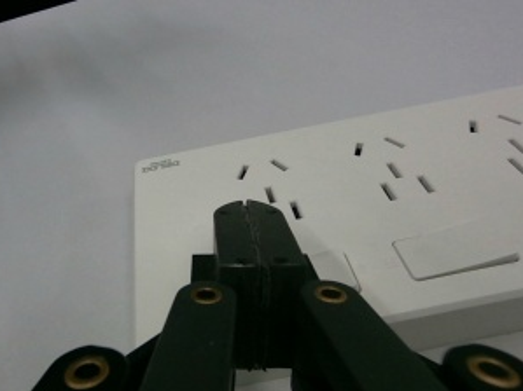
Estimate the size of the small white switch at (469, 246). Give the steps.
True size ≈ 3.1 cm
Opposite edges: (403, 261), (508, 238)
Apparent size = √((508 − 403)² + (261 − 238)²) = 107 px
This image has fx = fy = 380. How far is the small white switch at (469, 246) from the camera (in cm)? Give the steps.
Distance = focal length × true size / apparent size = 380 × 3.1 / 107 = 11.0 cm
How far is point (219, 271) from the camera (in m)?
0.08
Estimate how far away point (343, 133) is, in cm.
14.7
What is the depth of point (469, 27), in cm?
23.9
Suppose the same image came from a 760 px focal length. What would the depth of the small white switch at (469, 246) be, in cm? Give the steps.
Distance = focal length × true size / apparent size = 760 × 3.1 / 107 = 22.0 cm
